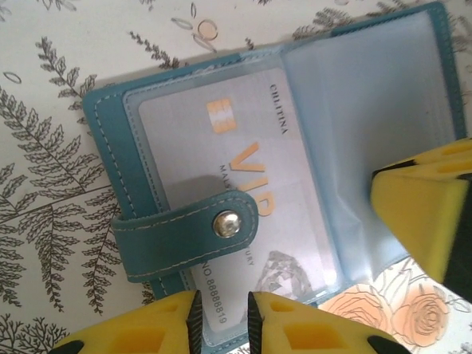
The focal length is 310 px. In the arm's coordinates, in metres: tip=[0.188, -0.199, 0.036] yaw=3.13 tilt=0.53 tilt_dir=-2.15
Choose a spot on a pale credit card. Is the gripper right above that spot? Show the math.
Pale credit card: at (233, 175)
Going straight down, the gripper lands at: (210, 288)
Gap right in the picture: about 0.009 m
Gap up in the picture: about 0.040 m
Picture right, in the arm's axes = (cos(yaw), sin(yaw)) = (cos(3.13), sin(3.13)) = (-1.000, 0.012)
Picture up, in the arm's axes = (-sin(yaw), cos(yaw)) = (-0.012, -1.000)
Move = gap right * picture right + gap up * picture up = 0.009 * (-1.000, 0.012) + 0.040 * (-0.012, -1.000) = (-0.009, -0.040) m
New position = tip + move = (0.188, -0.199) + (-0.009, -0.040) = (0.179, -0.239) m
Length of the move = sqrt((-0.009)^2 + (-0.040)^2) = 0.041 m
Lined up (within 0.02 m)? 0.041 >= 0.02, so no
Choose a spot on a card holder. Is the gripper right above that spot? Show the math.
Card holder: at (113, 152)
Going straight down, the gripper lands at: (210, 288)
Gap right in the picture: about -0.032 m
Gap up in the picture: about 0.048 m
Picture right, in the arm's axes = (cos(yaw), sin(yaw)) = (cos(3.13), sin(3.13)) = (-1.000, 0.012)
Picture up, in the arm's axes = (-sin(yaw), cos(yaw)) = (-0.012, -1.000)
Move = gap right * picture right + gap up * picture up = -0.032 * (-1.000, 0.012) + 0.048 * (-0.012, -1.000) = (0.031, -0.048) m
New position = tip + move = (0.188, -0.199) + (0.031, -0.048) = (0.219, -0.247) m
Length of the move = sqrt(0.031^2 + (-0.048)^2) = 0.057 m
Lined up (within 0.02 m)? 0.057 >= 0.02, so no
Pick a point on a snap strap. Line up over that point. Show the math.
Snap strap: at (184, 235)
Going straight down, the gripper lands at: (210, 288)
Gap right in the picture: about -0.010 m
Gap up in the picture: about 0.020 m
Picture right, in the arm's axes = (cos(yaw), sin(yaw)) = (cos(3.13), sin(3.13)) = (-1.000, 0.012)
Picture up, in the arm's axes = (-sin(yaw), cos(yaw)) = (-0.012, -1.000)
Move = gap right * picture right + gap up * picture up = -0.010 * (-1.000, 0.012) + 0.020 * (-0.012, -1.000) = (0.010, -0.020) m
New position = tip + move = (0.188, -0.199) + (0.010, -0.020) = (0.198, -0.219) m
Length of the move = sqrt(0.010^2 + (-0.020)^2) = 0.022 m
Lined up before the move (within 0.02 m)? 0.022 >= 0.02, so no
